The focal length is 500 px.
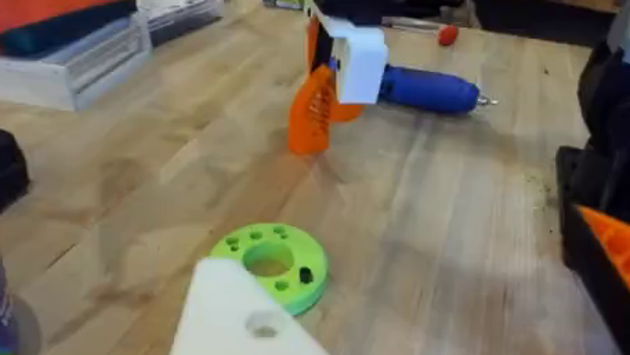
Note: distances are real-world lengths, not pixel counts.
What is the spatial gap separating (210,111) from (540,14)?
129.2cm

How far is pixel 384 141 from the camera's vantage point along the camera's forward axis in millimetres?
568

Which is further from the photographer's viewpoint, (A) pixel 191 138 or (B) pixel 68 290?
(A) pixel 191 138

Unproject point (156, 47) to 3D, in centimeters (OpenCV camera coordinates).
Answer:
(-23.2, -19.0, 75.9)

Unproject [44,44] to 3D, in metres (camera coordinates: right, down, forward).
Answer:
(-0.302, -0.148, 0.582)

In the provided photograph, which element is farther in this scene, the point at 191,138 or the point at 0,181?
the point at 191,138

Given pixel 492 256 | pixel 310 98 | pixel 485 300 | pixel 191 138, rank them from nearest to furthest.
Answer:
pixel 485 300
pixel 492 256
pixel 310 98
pixel 191 138

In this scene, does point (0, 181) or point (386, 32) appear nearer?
point (0, 181)

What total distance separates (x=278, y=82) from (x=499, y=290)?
415mm

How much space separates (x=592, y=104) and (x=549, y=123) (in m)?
0.235

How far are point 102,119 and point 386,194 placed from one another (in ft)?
1.086

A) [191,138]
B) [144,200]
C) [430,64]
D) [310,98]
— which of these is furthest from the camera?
[430,64]

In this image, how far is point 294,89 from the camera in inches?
26.32

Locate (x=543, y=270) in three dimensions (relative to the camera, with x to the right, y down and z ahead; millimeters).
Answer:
(189, 76, 406)

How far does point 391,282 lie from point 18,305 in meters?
0.269

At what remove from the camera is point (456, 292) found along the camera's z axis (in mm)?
381

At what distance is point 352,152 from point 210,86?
22.8 centimetres

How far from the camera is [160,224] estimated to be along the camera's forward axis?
43.3cm

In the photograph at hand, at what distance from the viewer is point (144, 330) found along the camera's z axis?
34.1 cm

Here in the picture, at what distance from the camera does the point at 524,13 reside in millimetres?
1521

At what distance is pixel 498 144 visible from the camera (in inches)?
22.61

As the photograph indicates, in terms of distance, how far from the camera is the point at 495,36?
0.888 meters

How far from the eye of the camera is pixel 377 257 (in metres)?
0.410
